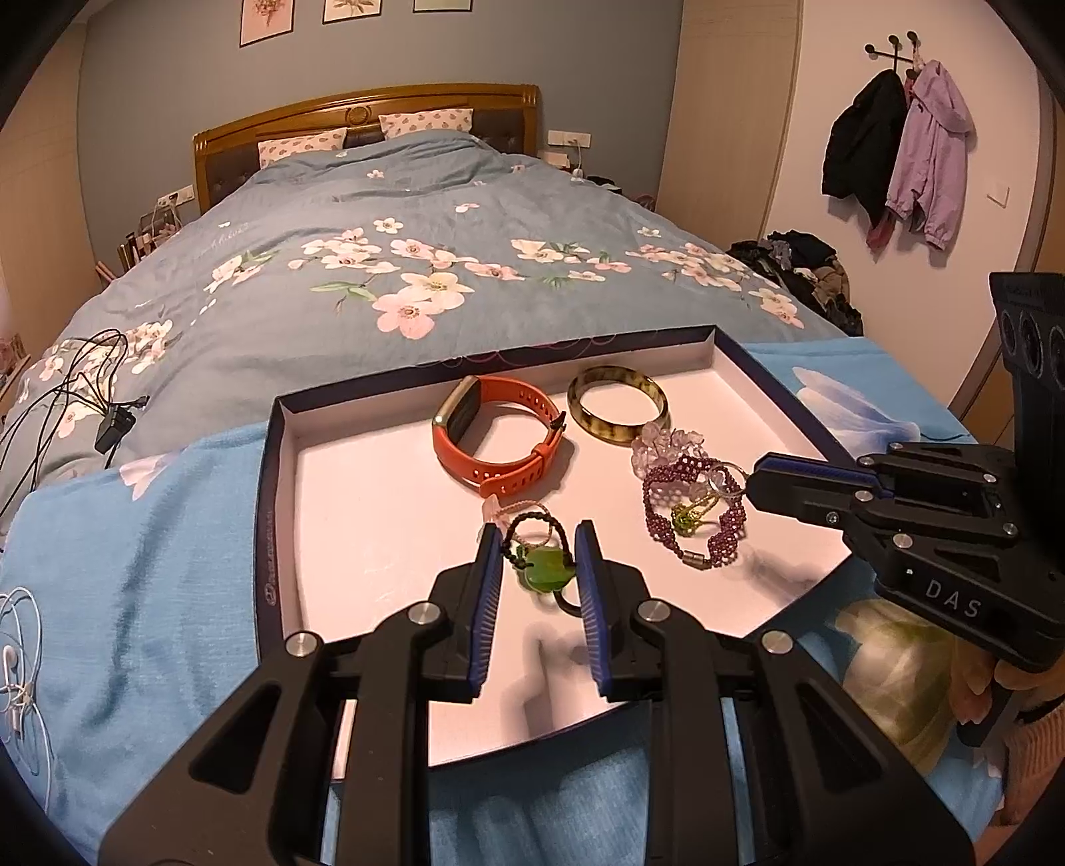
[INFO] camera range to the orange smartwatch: 18.2cm.
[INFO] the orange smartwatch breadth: 6.2cm.
